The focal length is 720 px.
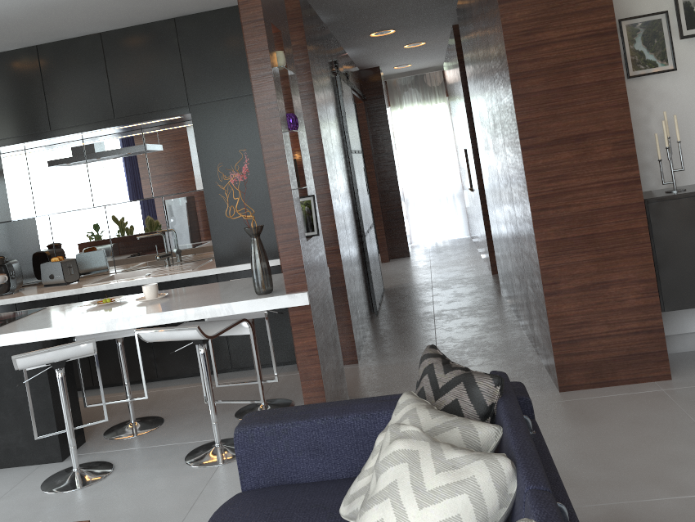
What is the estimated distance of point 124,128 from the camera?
5.25m

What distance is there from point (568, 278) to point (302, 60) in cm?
223

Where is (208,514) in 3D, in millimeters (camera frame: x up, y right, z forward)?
(-1036, -577, 3093)

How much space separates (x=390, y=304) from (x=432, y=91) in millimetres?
4875

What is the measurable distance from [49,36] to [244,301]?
2708 mm

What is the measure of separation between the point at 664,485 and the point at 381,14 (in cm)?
441

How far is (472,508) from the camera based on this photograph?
1.66m

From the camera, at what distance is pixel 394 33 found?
7.00m

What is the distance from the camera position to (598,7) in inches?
140

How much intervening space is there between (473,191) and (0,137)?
4.93m

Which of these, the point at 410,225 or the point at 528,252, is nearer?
the point at 528,252

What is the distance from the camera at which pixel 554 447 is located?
321 centimetres

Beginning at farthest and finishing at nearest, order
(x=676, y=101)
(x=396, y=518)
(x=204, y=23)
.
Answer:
(x=204, y=23)
(x=676, y=101)
(x=396, y=518)

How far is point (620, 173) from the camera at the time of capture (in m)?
3.66

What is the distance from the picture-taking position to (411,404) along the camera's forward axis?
2.19 meters

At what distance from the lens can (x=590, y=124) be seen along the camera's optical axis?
3.63 metres

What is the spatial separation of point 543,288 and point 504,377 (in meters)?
1.58

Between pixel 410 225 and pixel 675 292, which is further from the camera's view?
pixel 410 225

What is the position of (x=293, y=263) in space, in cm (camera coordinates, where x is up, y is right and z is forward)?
(-1, -26, 350)

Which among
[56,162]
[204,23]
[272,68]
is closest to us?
[272,68]

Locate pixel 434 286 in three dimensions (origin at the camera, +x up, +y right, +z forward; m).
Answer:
(-0.25, 0.86, 7.28)

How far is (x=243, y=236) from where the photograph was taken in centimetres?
507

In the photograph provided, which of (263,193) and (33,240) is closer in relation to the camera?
(263,193)
